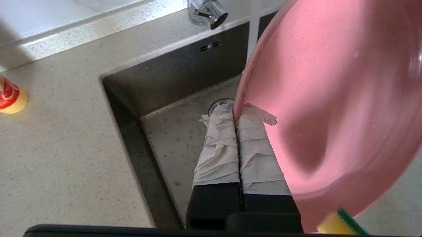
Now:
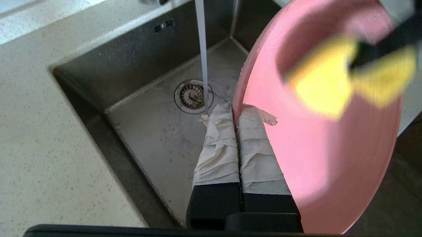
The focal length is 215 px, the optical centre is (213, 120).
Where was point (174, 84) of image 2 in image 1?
[210, 101]
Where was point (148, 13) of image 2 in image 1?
[198, 34]
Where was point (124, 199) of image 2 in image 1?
[147, 220]
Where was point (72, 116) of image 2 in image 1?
[112, 127]
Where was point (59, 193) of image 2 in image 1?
[89, 200]
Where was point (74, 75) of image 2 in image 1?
[119, 84]
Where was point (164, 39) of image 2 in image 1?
[208, 59]
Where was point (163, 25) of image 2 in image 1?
[209, 46]
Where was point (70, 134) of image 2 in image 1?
[108, 145]
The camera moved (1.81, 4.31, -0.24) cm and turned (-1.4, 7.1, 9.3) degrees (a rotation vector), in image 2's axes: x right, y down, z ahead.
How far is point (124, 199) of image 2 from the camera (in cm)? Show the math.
Same point in image 1: (147, 220)
Lens distortion: small
With the camera's turn undone = (147, 220) rotated by (1.4, -7.1, -9.3) degrees = (135, 230)
Disparity in y = 230 - 199 = 31 px
Pixels from centre = 230 - 120 = 110 px
Depth = (focal length * move down - pixels from centre * move ahead) / disparity = (215 * 4.31 - 110 * (-0.24)) / 31 = (926.65 - (-26.4)) / 31 = 953.05 / 31 = 30.7 cm
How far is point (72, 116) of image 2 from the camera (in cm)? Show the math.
Same point in image 1: (112, 127)
Lens distortion: small
With the camera's turn undone = (112, 127) rotated by (1.4, -7.1, -9.3) degrees = (80, 142)
Disparity in y = 142 - 116 = 26 px
Pixels from centre = 142 - 120 = 22 px
Depth = (focal length * move down - pixels from centre * move ahead) / disparity = (215 * 4.31 - 22 * (-0.24)) / 26 = (926.65 - (-5.28)) / 26 = 931.93 / 26 = 35.8 cm
